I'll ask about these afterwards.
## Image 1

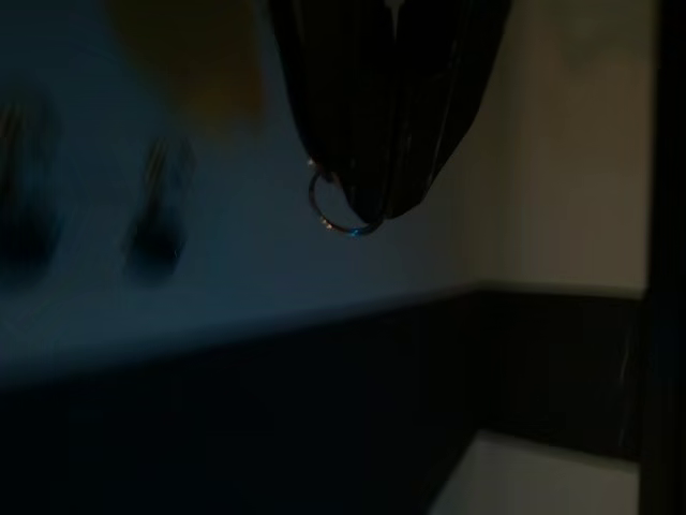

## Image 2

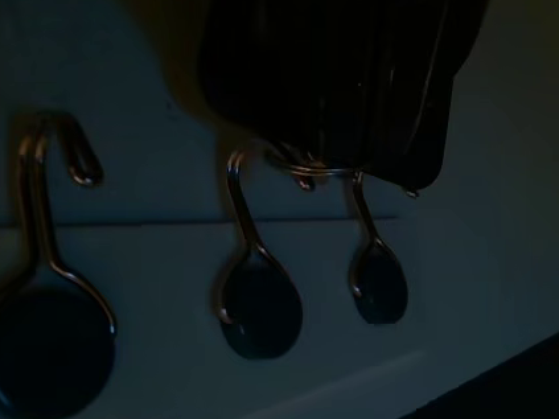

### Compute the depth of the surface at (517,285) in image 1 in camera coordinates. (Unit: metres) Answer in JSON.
{"value_m": 0.831}

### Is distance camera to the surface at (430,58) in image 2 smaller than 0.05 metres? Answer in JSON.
{"value": false}

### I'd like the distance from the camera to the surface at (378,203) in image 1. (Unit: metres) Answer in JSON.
{"value_m": 0.091}

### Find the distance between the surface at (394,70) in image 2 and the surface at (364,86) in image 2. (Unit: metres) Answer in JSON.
{"value_m": 0.005}

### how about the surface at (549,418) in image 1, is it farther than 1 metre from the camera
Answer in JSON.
{"value": false}

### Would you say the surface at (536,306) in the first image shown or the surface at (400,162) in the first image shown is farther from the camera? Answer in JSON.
{"value": "surface at (536,306) in the first image shown"}

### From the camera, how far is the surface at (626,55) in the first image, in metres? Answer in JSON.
{"value_m": 0.796}

